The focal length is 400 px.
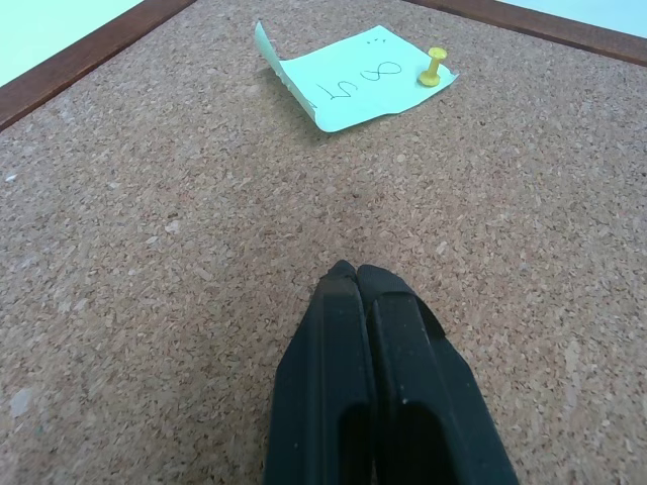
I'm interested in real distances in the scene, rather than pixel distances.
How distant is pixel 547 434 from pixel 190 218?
0.10 m

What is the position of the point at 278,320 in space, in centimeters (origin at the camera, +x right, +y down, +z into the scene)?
(-1.1, 1.9, 9.9)

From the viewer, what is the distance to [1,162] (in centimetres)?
12.7

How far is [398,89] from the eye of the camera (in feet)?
0.49

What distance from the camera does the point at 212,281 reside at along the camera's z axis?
0.343ft

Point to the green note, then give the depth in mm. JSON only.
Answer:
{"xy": [354, 78], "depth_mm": 154}

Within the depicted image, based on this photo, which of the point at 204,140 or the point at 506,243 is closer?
the point at 506,243

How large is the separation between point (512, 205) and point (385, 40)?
3.70 inches

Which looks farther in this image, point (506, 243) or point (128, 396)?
point (506, 243)

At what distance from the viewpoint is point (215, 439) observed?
0.08 m

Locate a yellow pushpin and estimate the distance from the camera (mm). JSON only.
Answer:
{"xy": [436, 63], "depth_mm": 144}

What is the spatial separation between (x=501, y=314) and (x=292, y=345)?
5.7 cm

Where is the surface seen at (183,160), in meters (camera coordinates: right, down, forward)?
(-0.045, -0.028, 0.129)

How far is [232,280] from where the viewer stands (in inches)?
4.13

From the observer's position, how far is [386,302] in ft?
0.25

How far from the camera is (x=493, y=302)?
103 millimetres

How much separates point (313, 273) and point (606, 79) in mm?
148

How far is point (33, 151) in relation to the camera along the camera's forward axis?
13.0 centimetres

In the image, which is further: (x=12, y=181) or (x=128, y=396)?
(x=12, y=181)
